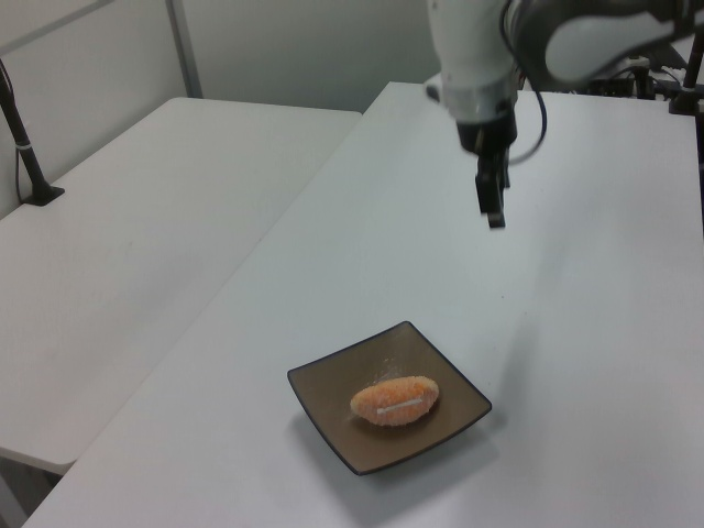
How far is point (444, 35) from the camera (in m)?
0.765
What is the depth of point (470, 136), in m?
0.858
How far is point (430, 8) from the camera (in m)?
0.763
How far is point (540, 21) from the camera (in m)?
0.678
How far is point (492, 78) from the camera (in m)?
0.791
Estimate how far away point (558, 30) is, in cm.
67.0
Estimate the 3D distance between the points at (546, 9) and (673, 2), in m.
0.127
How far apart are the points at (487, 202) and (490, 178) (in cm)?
5.3
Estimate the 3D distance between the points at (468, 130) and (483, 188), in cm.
7.7
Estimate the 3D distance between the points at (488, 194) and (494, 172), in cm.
3.2
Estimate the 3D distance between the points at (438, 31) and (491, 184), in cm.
20.3
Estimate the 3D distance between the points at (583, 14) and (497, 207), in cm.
27.5
